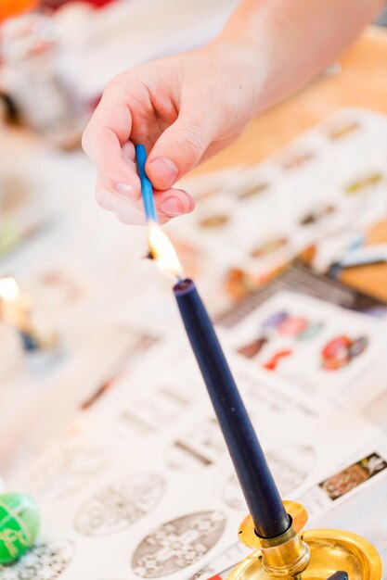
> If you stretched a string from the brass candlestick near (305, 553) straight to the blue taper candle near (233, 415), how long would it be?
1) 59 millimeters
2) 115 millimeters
2
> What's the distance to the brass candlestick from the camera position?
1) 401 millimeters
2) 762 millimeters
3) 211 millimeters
2
